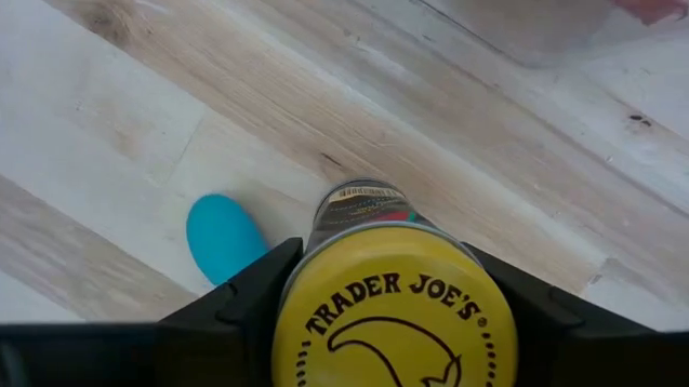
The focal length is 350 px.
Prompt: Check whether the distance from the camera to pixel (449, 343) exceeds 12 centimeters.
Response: no

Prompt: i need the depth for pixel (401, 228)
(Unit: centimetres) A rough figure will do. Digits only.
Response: 7

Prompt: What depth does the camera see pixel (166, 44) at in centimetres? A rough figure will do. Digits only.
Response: 17

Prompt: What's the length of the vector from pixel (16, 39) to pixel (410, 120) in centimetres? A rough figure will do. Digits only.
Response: 19

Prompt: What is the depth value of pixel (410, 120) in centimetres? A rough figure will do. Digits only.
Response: 17

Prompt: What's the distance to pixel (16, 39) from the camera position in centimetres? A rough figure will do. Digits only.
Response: 17

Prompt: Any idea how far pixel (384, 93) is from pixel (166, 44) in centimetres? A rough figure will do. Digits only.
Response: 11

